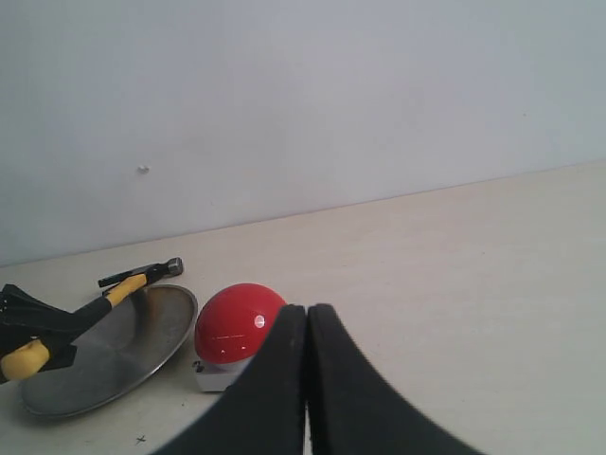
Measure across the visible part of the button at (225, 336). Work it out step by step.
Actual span ≈ 10.0 cm
Edges: (198, 383), (256, 284)
Span in the image = √((256 − 198)² + (383 − 284)²) = 115 px
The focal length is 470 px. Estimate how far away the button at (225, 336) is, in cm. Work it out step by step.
Distance from the camera = focal length × actual span / span in the image = 470 × 10.0 / 115 = 40.9 cm
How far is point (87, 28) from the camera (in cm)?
61.7
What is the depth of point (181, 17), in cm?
58.9
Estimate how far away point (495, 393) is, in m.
0.339
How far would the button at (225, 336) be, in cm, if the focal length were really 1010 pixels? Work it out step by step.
Distance from the camera = focal length × actual span / span in the image = 1010 × 10.0 / 115 = 87.8 cm
